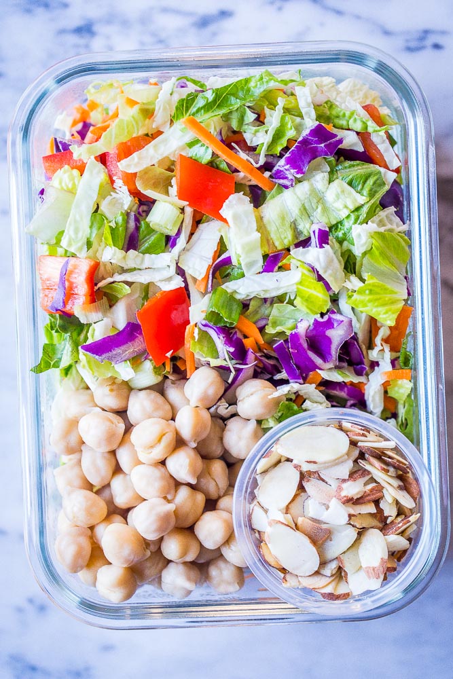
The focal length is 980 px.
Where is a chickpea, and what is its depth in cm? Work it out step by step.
Pixel: (257, 400)
Endpoints: (236, 398), (284, 400)
Apparent size = √((284 - 236)² + (400 - 398)²) = 48 px
Real size ≈ 1.5 cm
Distance = focal length · real size / apparent size = 980 · 1.5 / 48 = 30.6 cm
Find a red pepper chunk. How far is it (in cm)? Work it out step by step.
Pixel: (164, 323)
Endpoints: (156, 364), (172, 290)
Apparent size = √((172 - 156)² + (364 - 290)²) = 76 px
Real size ≈ 2.3 cm
Distance = focal length · real size / apparent size = 980 · 2.3 / 76 = 29.7 cm
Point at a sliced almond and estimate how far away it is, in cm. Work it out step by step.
Pixel: (314, 445)
Endpoints: (276, 445), (348, 445)
Apparent size = 348 - 276 = 72 px
Real size ≈ 2.2 cm
Distance = focal length · real size / apparent size = 980 · 2.2 / 72 = 29.9 cm
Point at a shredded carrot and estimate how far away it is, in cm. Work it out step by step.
Pixel: (227, 153)
Endpoints: (184, 119), (272, 189)
Apparent size = √((272 - 184)² + (189 - 119)²) = 112 px
Real size ≈ 3.4 cm
Distance = focal length · real size / apparent size = 980 · 3.4 / 112 = 29.8 cm
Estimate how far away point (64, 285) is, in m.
0.299
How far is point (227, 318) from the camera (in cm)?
29.6
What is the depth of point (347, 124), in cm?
29.8
